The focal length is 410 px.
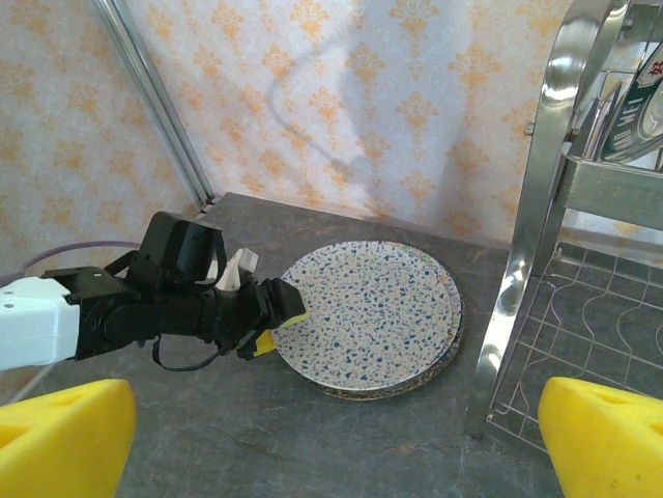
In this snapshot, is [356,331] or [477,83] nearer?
[477,83]

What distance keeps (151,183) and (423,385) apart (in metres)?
0.634

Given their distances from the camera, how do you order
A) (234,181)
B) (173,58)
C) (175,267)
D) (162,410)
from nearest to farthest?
(175,267) < (162,410) < (173,58) < (234,181)

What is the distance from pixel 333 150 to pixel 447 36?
25.8 centimetres

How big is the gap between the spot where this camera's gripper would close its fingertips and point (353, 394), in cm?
42.5

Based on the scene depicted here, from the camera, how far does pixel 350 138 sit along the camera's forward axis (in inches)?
25.07

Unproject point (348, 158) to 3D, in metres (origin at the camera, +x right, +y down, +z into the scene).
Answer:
(0.021, -0.143, 0.666)

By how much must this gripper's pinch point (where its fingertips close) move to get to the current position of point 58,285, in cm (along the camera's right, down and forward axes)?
(-22.8, -0.2, 23.6)

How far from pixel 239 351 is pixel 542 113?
0.408 metres

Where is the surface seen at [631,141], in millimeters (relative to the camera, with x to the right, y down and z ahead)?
(197, -69, 268)

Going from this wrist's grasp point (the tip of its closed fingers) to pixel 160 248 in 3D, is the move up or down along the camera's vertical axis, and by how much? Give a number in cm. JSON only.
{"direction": "up", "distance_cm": 3.2}

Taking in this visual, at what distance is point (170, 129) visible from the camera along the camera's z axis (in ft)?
2.591

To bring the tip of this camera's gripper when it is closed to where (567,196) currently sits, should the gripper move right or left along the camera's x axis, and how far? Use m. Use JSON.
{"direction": "right", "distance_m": 0.125}

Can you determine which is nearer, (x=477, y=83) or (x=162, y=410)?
(x=477, y=83)

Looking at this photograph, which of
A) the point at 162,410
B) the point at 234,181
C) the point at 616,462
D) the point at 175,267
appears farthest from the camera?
the point at 234,181

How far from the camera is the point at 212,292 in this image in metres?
0.440

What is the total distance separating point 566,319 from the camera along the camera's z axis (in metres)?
0.494

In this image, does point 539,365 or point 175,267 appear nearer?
point 175,267

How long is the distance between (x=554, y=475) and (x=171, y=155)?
2.675ft

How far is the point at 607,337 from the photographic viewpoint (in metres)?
0.468

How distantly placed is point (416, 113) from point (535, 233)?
31.6cm

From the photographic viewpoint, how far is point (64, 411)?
74 millimetres

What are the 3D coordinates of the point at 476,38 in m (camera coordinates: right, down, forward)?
(0.159, -0.234, 0.456)

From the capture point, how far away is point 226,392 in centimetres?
54.6

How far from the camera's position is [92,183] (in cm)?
69.6

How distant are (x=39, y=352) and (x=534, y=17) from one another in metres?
0.546

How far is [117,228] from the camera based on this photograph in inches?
29.79
